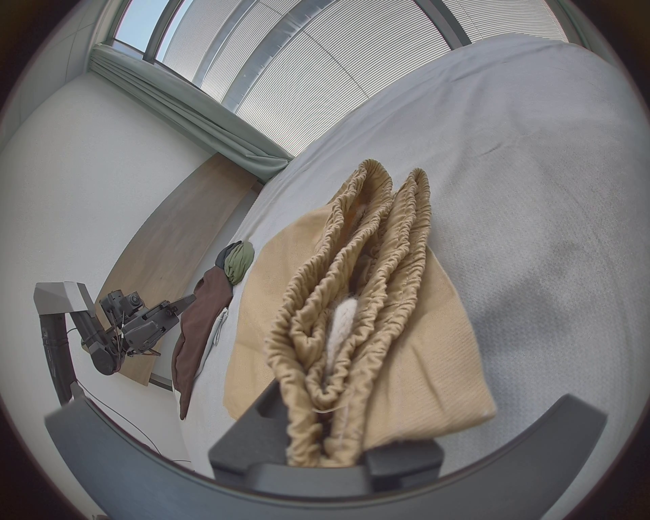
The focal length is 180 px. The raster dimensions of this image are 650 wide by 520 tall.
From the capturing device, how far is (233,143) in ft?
3.18

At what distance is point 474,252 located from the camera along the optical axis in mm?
84

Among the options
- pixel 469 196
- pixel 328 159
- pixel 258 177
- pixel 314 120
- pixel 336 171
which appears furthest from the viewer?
pixel 258 177

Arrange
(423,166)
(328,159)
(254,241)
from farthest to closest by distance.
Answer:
(254,241), (328,159), (423,166)

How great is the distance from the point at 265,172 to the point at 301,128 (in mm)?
394

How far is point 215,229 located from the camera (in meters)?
0.95

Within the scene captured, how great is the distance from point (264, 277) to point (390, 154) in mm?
245

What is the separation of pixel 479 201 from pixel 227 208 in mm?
1247

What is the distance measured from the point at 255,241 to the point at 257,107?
1029 mm

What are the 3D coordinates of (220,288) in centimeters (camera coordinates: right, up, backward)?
(-27.3, -7.3, -41.9)

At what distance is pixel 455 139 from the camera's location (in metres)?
0.13

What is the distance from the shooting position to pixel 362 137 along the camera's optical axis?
13.24 inches

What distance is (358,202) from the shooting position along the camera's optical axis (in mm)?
115

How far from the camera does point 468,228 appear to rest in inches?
3.64

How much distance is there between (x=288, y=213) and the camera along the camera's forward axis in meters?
0.40

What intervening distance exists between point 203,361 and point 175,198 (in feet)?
3.24

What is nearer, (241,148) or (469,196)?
(469,196)

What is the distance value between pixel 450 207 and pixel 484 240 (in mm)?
39

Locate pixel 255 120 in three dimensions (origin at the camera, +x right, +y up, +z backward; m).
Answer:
(-0.465, 0.945, -0.942)

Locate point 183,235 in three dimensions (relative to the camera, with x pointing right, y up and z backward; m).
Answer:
(-0.780, 0.143, -0.809)

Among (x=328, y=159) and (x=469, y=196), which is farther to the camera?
(x=328, y=159)

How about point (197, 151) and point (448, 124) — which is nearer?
point (448, 124)

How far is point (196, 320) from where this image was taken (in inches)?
14.89
